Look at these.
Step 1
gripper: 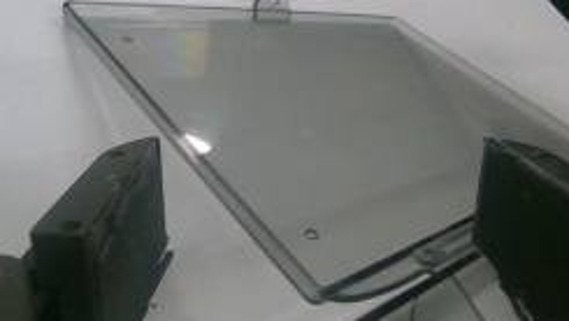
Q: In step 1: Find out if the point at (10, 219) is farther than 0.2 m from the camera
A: No
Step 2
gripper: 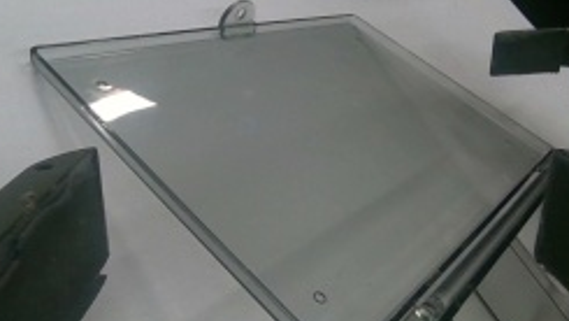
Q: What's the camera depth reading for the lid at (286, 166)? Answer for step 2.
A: 0.188 m
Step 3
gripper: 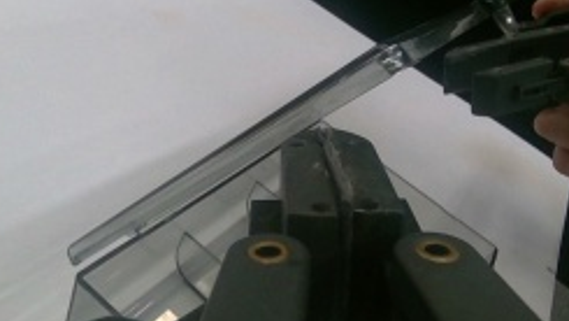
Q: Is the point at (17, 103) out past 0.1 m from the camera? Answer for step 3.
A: Yes
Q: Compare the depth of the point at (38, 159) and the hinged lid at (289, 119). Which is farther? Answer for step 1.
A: The hinged lid at (289, 119)
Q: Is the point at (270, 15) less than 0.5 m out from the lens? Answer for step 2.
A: Yes
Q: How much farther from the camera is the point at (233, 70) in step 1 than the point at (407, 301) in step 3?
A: 0.117 m
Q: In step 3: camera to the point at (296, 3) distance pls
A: 0.583 m
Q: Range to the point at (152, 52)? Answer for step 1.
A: 0.169 m
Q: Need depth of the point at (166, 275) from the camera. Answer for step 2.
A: 0.136 m
